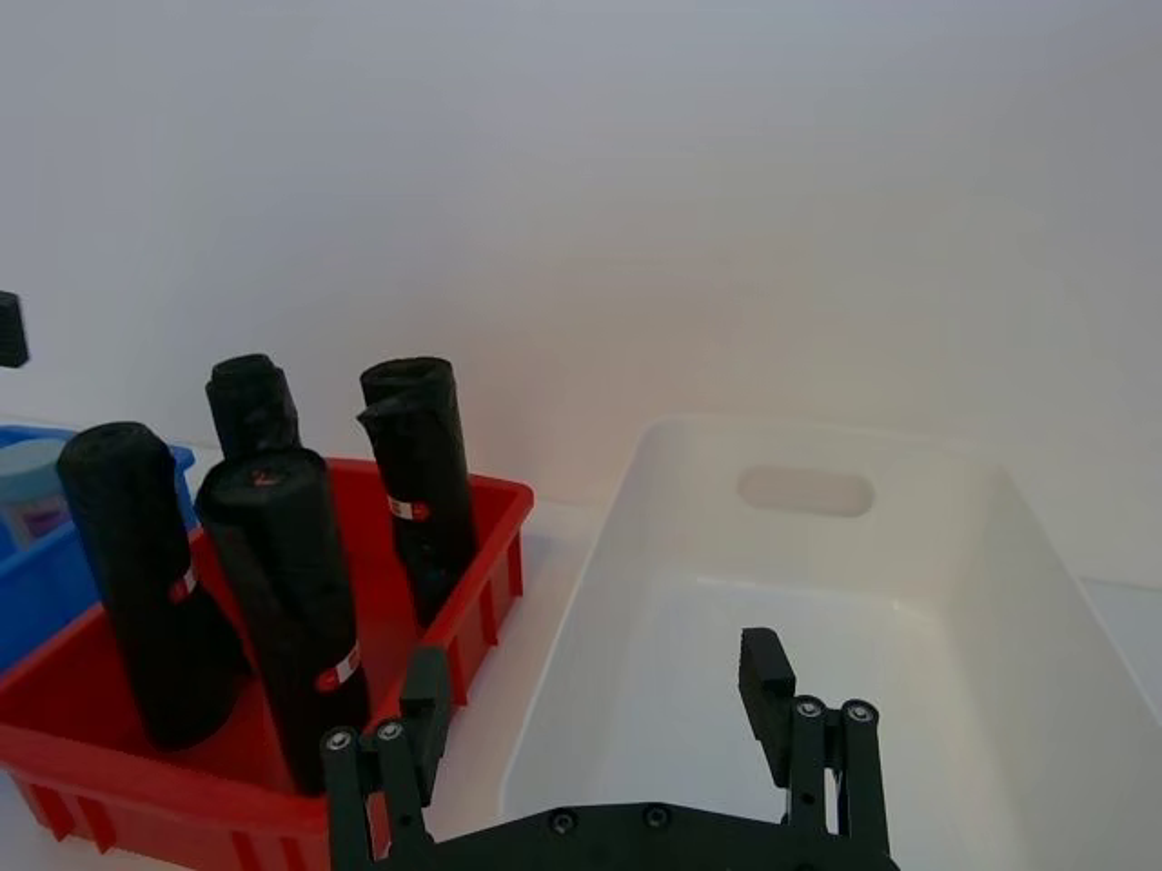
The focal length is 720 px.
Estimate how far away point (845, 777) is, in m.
0.128
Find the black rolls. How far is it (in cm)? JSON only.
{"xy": [293, 601], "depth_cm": 27.4}
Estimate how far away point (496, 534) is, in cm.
40.2
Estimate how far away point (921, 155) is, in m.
0.391
